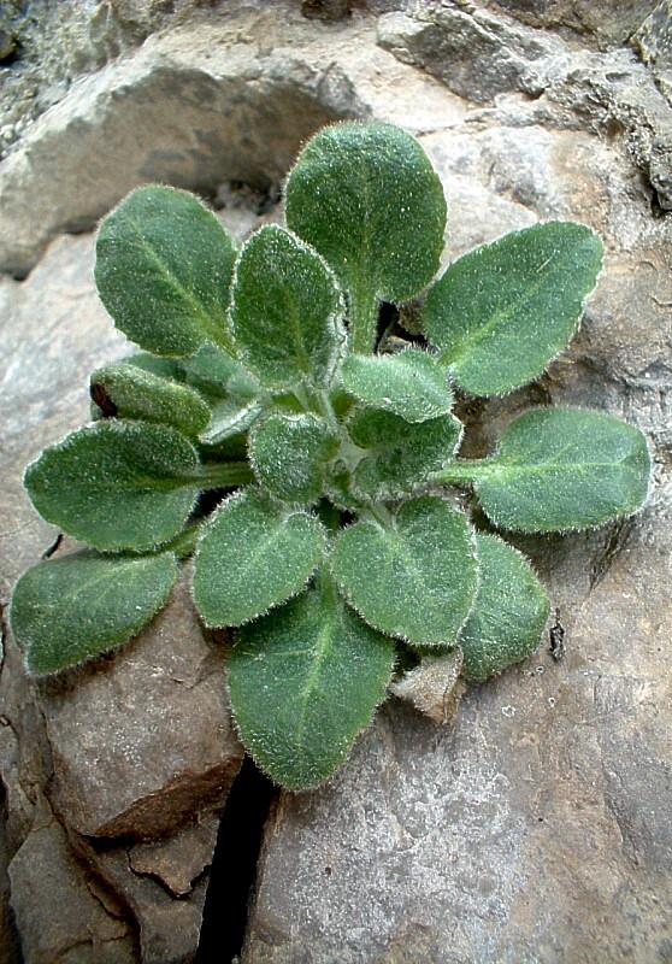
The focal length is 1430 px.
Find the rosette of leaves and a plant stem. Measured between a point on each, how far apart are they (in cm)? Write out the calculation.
Rosette of leaves: at (319, 446), depth: about 27.6 cm
Plant stem: at (364, 321), depth: about 29.3 cm
Difference across the image: about 2.8 cm
Depth difference = 29.3 - 27.6 = 1.7 cm
Distance = sqrt(difference across the image^2 + depth difference^2) = sqrt(2.8^2 + 1.7^2) = 3.3 cm
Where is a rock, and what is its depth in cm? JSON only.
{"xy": [143, 732], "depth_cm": 26.7}
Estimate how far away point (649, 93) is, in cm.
30.0
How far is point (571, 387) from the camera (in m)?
0.294
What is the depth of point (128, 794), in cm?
26.4
